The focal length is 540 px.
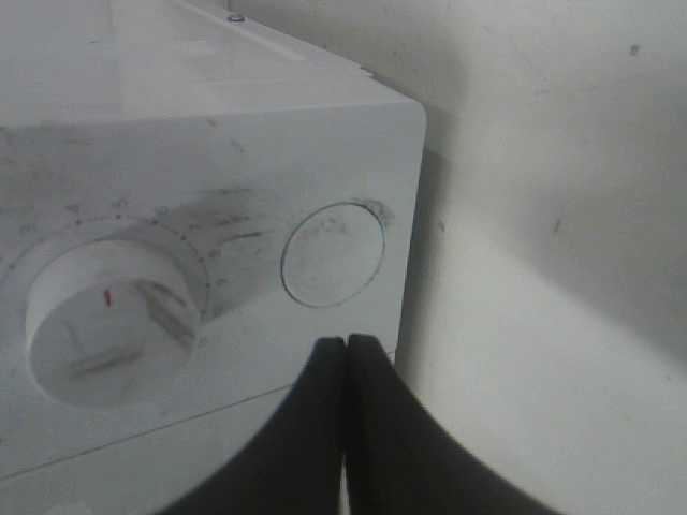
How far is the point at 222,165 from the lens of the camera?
0.135 m

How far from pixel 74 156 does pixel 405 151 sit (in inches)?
3.47

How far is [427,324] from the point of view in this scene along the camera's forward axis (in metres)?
0.205

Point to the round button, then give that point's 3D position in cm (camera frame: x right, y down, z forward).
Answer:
[334,254], at (-0.3, 0.6, 16.3)

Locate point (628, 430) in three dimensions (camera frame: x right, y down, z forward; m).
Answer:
(0.070, 0.048, 0.134)

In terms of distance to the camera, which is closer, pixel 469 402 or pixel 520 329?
pixel 520 329

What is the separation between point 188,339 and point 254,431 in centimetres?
6.5

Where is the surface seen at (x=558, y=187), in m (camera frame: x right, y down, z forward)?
(0.057, -0.013, 0.142)

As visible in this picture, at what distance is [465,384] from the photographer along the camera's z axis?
0.190 meters

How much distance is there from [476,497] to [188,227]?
0.098 meters

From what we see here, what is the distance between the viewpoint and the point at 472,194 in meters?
0.172

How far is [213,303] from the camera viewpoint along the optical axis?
5.88 inches

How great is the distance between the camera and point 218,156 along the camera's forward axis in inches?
5.24

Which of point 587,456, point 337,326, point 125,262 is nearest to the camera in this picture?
point 125,262

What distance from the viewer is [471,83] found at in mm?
165

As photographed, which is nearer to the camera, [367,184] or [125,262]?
[125,262]

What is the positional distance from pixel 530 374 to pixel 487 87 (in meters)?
0.086

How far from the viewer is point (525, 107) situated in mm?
148
